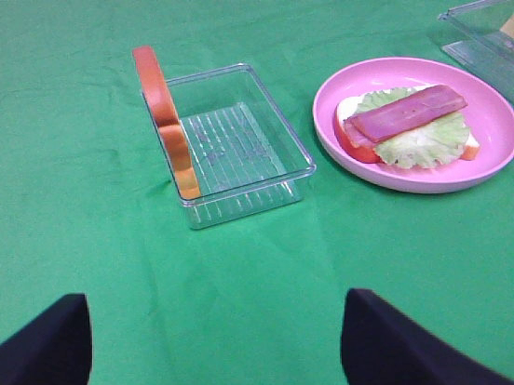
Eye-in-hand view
### How much do the fingers need to go left or right to get in line with the lettuce (cm)? A rough figure will do. Number only. Use signs: + is right.
+23

### In the direction the fingers point, how far is the lettuce ahead of the jaws (cm)? A rough figure will do. Number only.
36

